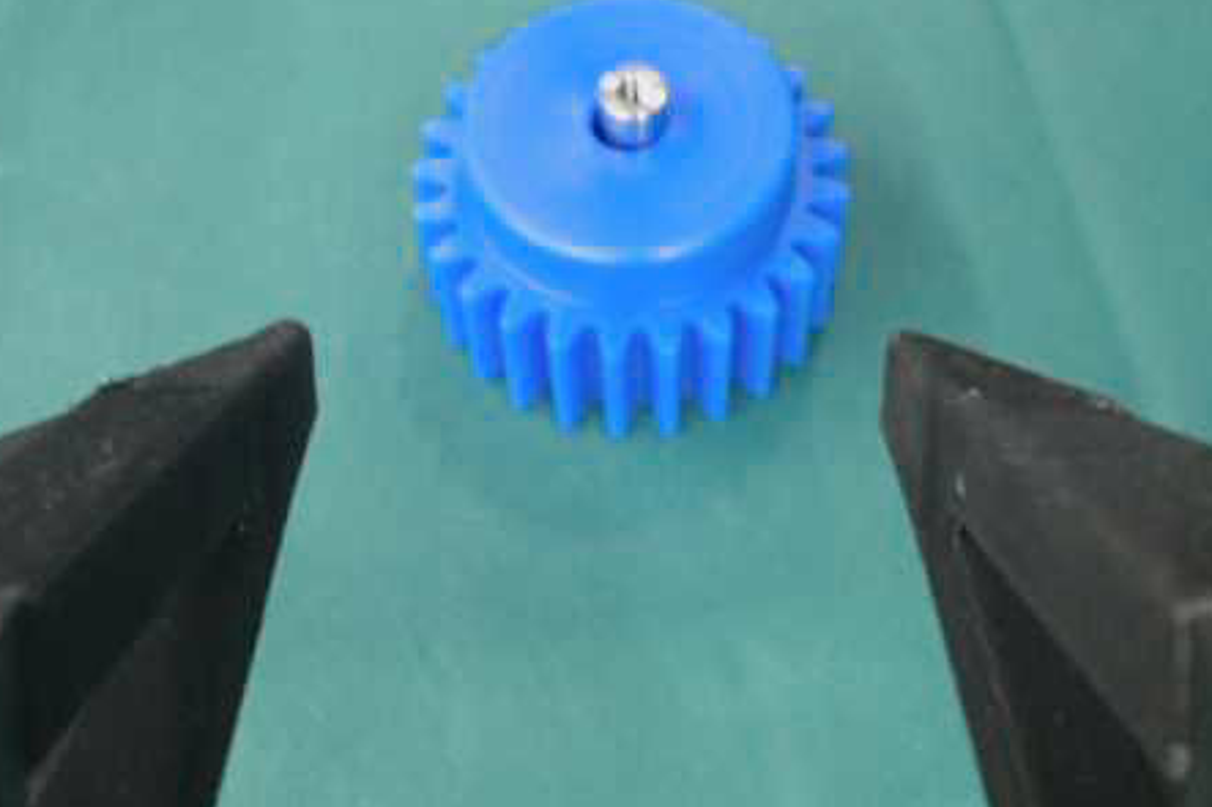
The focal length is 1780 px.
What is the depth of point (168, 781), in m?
0.126
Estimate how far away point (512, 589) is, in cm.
30.9
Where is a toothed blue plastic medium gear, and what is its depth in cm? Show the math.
Location: (630, 192)
Endpoints: (417, 214), (844, 214)
Span in pixels = 844 - 417 = 427 px
Actual span ≈ 7.6 cm
Depth = focal length · actual span / span in pixels = 1780 · 7.6 / 427 = 31.7 cm
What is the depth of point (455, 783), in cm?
29.1
